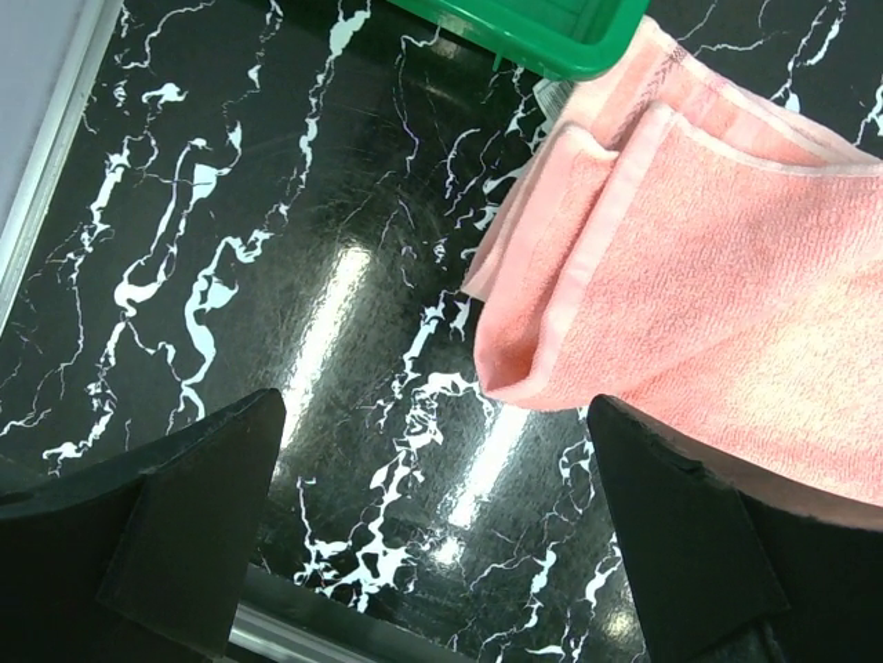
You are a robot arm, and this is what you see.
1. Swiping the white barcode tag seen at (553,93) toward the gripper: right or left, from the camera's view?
Left
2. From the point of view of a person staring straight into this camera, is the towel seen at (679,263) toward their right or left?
Left
